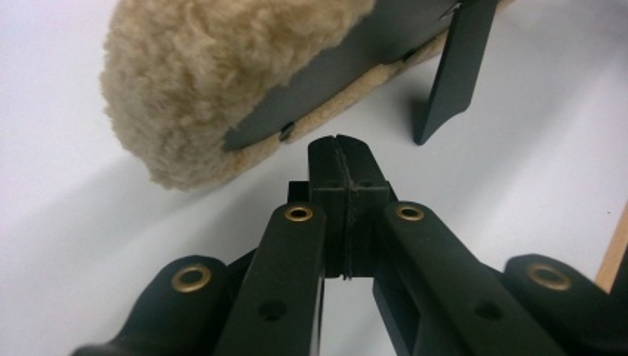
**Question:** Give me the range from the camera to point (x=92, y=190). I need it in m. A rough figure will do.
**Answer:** About 0.14 m.

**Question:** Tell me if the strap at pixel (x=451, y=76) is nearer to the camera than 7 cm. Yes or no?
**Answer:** No.

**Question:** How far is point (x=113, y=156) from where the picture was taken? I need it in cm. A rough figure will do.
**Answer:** Somewhere near 15 cm.

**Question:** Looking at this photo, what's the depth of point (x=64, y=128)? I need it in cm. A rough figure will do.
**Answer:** Depth: 15 cm.

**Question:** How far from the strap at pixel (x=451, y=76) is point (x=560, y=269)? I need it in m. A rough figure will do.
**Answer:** approx 0.13 m

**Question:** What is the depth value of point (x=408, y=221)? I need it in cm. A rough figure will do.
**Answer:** Maybe 8 cm.

